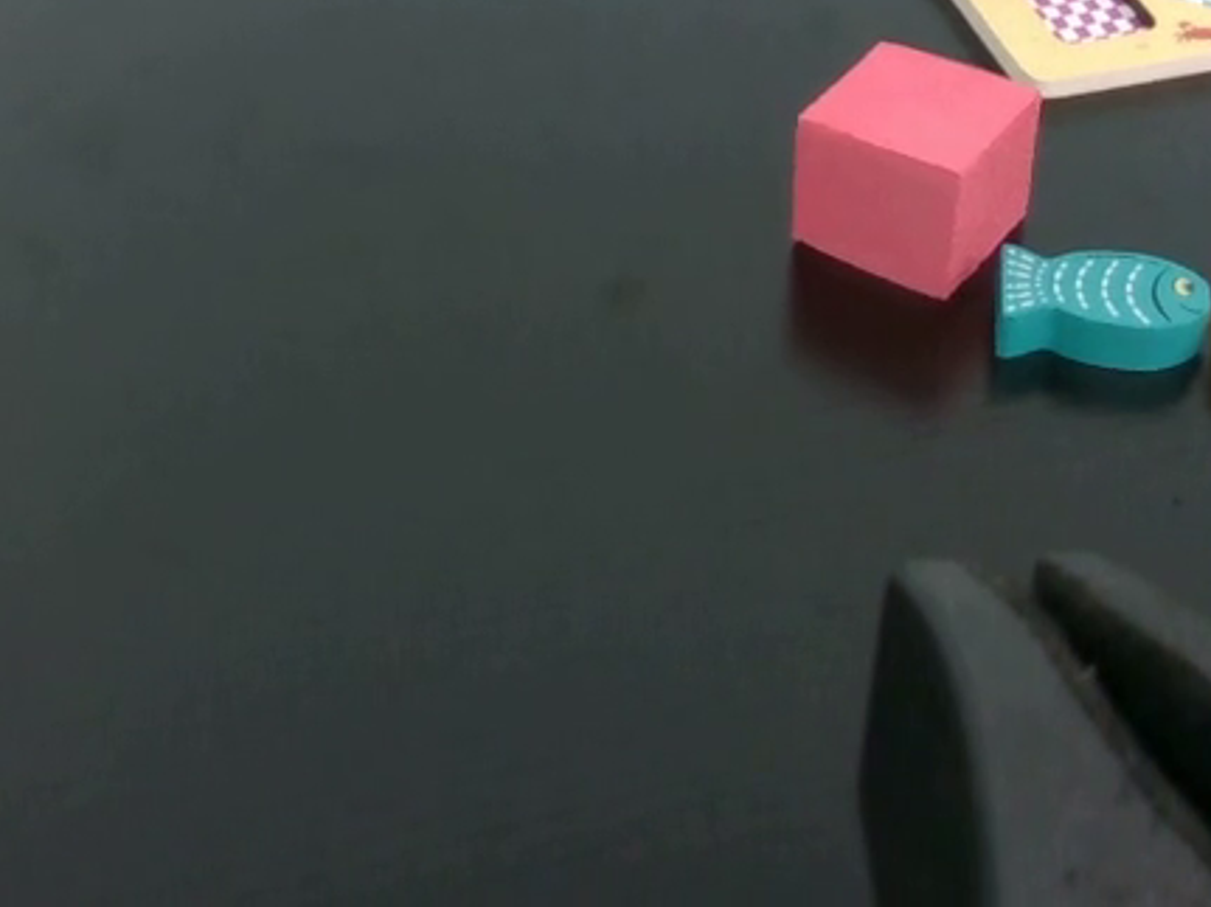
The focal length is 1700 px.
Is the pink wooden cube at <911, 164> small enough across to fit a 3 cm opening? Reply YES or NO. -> NO
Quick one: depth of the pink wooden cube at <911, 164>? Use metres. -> 0.312 m
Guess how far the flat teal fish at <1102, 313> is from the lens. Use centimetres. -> 30.0 cm
